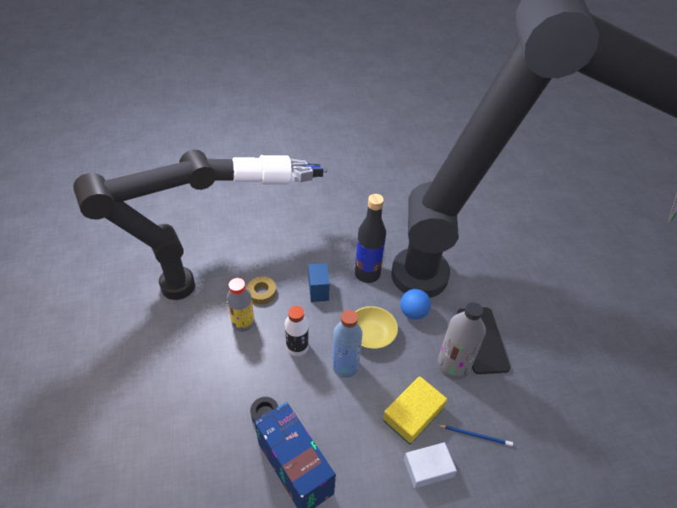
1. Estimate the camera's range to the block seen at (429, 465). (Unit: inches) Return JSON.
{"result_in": 37}
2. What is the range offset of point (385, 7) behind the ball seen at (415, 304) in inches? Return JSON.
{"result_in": 42}
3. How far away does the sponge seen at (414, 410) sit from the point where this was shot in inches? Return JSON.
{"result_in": 39}
